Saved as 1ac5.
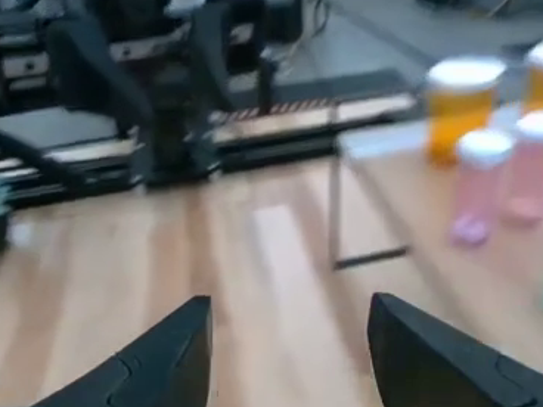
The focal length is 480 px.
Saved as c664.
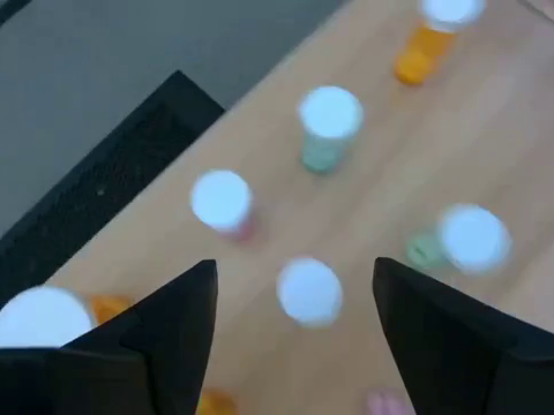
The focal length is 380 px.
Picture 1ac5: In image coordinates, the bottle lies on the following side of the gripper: right.
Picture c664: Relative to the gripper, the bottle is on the right.
